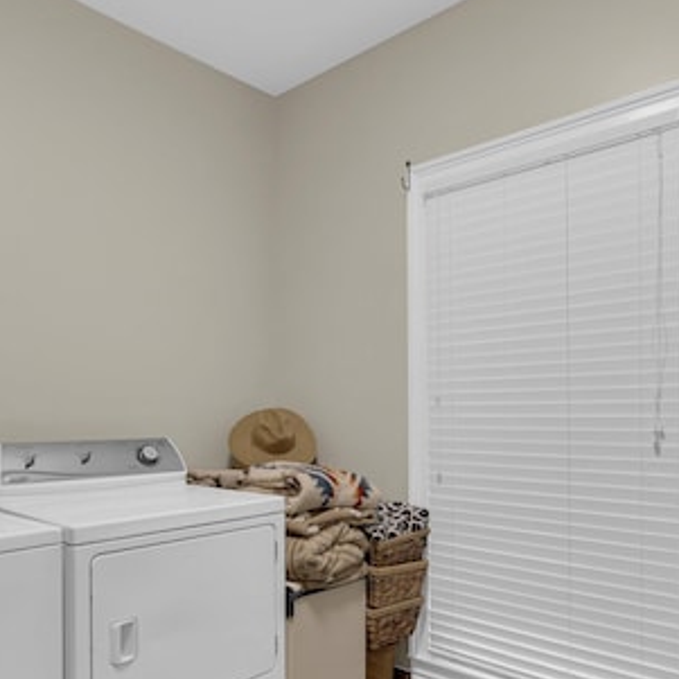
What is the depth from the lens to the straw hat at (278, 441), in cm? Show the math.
Edges: (227, 440), (315, 434)
Real span parallel to the image plane ≈ 38.1 cm
Span in the image = √((315 - 227)² + (440 - 434)²) = 88 px
Focal length ≈ 640 px
Depth = focal length · real span / span in the image = 640 · 38.1 / 88 = 277.1 cm
